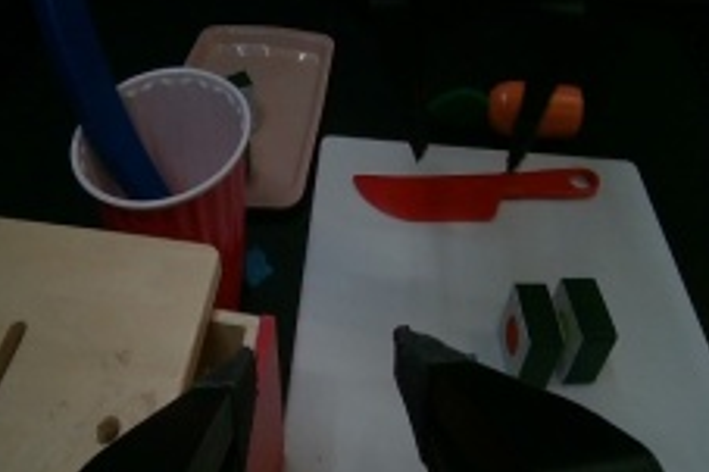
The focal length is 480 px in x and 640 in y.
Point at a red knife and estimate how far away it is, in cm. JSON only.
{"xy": [416, 198], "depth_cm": 37.8}
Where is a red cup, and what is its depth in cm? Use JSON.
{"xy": [195, 126], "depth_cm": 30.6}
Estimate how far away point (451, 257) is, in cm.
34.6
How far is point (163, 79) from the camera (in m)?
0.29
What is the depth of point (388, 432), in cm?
27.7
